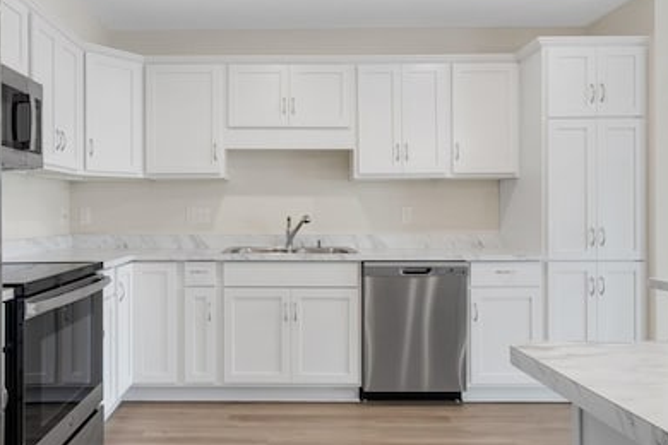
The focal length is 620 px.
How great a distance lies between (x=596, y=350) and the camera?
3.83ft

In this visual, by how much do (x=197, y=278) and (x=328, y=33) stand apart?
79.7 inches

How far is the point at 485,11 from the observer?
13.9ft

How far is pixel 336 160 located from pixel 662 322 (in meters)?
2.28

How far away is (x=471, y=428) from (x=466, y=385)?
47 centimetres

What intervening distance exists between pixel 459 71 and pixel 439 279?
4.70 feet

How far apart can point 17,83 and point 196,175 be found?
73.8 inches

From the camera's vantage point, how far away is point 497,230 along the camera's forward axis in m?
4.56

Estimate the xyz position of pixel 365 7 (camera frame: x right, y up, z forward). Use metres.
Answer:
(0.20, 1.40, 4.10)

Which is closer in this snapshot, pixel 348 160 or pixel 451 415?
pixel 451 415

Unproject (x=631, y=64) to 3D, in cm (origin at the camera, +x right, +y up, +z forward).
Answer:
(179, 96, 396)

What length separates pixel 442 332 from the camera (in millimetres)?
3843

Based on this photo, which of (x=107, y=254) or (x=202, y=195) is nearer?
(x=107, y=254)

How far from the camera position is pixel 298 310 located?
3813 mm

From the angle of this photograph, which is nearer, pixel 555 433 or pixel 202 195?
pixel 555 433

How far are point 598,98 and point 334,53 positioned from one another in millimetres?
1756

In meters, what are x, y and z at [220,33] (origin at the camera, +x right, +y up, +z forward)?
(-0.83, 1.37, 4.45)

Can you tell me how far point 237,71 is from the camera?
4119 millimetres

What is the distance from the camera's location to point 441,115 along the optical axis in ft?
13.9

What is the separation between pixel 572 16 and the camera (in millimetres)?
4395

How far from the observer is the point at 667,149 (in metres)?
3.89
